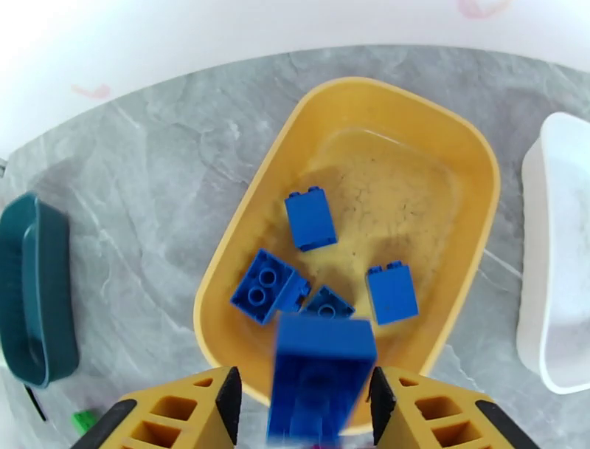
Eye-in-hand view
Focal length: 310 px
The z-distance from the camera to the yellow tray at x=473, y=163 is 0.22 meters.
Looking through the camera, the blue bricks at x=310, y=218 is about 0.24 meters away.
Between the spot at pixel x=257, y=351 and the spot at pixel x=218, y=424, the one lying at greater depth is the spot at pixel x=257, y=351.
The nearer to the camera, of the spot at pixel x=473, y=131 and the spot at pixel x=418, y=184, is the spot at pixel x=473, y=131.
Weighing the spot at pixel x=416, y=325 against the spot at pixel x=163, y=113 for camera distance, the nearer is the spot at pixel x=416, y=325.
